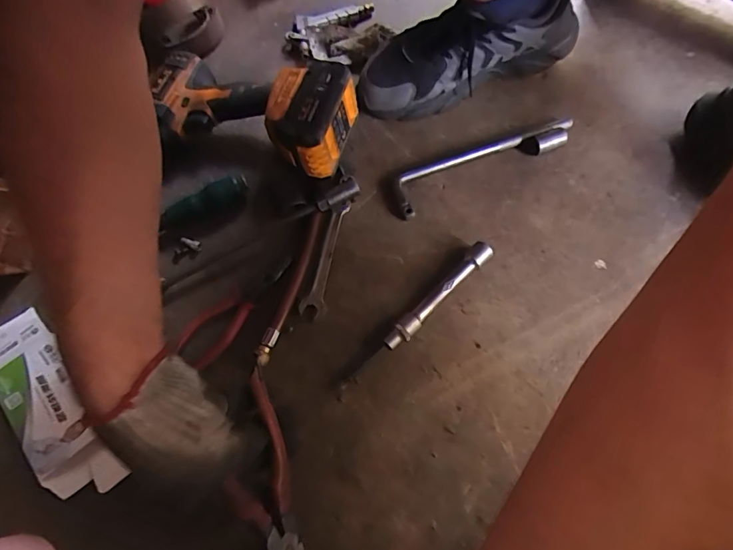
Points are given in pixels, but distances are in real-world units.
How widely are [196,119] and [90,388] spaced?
0.374 metres

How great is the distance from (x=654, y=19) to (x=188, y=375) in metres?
0.757

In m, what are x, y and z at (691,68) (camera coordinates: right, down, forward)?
(0.432, -0.274, 0.586)

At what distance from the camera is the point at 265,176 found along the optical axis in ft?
1.651

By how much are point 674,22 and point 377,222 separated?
20.91 inches

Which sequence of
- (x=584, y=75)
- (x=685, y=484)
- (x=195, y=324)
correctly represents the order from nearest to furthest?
1. (x=685, y=484)
2. (x=195, y=324)
3. (x=584, y=75)

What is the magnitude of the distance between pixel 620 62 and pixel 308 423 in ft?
1.982

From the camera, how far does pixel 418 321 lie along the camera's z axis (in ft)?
1.400

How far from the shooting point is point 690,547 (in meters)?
0.152

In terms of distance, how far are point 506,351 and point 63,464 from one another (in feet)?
1.363

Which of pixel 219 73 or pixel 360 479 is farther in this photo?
pixel 219 73

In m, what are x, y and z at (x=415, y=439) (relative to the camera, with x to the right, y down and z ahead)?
(0.045, 0.149, 0.400)

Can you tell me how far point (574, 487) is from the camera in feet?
0.580

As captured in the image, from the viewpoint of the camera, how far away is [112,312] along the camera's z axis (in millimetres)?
254

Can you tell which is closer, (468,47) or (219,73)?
(468,47)

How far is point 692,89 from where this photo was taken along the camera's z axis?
0.576 meters

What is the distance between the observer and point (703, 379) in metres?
0.163

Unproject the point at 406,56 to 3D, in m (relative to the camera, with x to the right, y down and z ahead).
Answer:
(0.047, -0.259, 0.524)

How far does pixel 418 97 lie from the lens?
1.728ft

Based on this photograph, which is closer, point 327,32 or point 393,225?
point 393,225

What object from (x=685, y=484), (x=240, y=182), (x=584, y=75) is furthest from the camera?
(x=584, y=75)

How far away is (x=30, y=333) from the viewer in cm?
44.0
